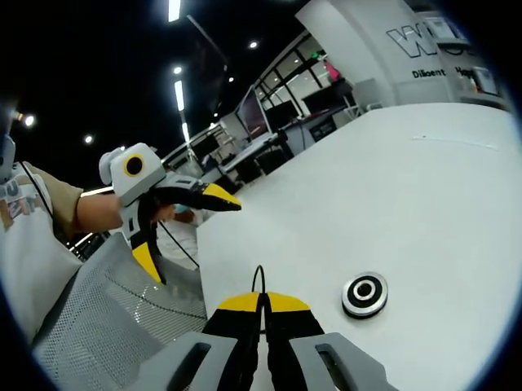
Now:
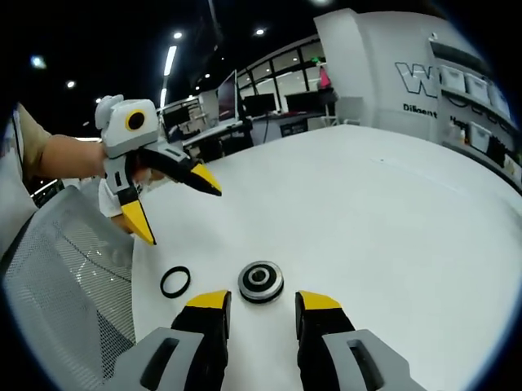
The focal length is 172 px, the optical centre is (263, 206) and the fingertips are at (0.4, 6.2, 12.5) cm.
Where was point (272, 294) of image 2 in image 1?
[378, 308]
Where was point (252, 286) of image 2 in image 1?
[358, 301]
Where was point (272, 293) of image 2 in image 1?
[379, 307]
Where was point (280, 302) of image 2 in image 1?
[384, 316]
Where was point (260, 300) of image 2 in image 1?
[366, 315]
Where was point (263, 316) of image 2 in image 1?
[369, 332]
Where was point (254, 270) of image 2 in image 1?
[359, 283]
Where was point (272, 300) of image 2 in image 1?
[376, 314]
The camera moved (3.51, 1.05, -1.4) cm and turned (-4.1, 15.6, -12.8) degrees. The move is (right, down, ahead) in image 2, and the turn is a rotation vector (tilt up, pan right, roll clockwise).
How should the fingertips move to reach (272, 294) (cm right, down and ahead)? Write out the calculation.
Match in image 1: (378, 308)
Lens distortion: too large to triangulate
Depth ≈ 13.5 cm
Right of the camera ≈ 0.8 cm
Down from the camera ≈ 7.6 cm
From the fingertips = (right, down, depth) - fingertips = (0.8, 7.6, 13.5) - (0.4, 6.2, 12.5) = (0.4, 1.4, 1.0) cm
Between the fingers? maybe
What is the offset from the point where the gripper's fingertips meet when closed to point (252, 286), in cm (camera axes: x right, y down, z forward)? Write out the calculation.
Match in image 1: (358, 301)
Lens distortion: too large to triangulate
Depth ≈ 14.1 cm
Right of the camera ≈ -0.9 cm
Down from the camera ≈ 7.0 cm
From the fingertips = (right, down, depth) - fingertips = (-0.9, 7.0, 14.1) - (0.4, 6.2, 12.5) = (-1.3, 0.8, 1.6) cm
Between the fingers? no
